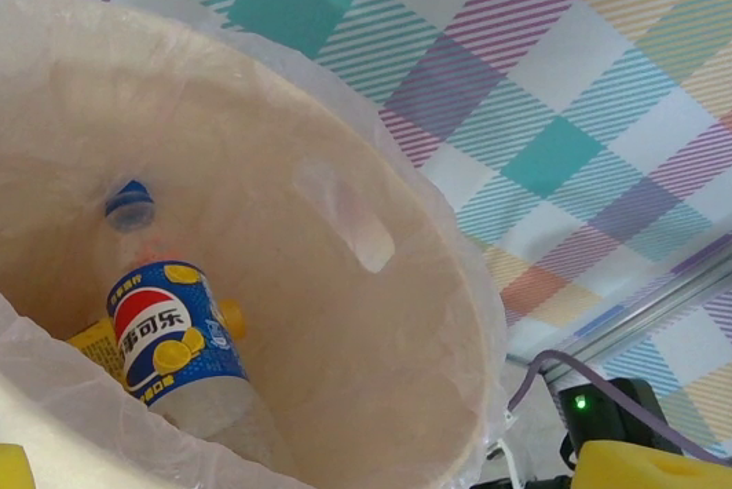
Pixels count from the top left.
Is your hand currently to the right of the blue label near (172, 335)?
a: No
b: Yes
b
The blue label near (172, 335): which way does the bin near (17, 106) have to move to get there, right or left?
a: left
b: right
b
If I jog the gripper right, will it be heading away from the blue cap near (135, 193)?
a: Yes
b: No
a
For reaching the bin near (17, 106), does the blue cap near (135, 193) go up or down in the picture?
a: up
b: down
a
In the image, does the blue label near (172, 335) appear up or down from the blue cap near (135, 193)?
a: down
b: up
a
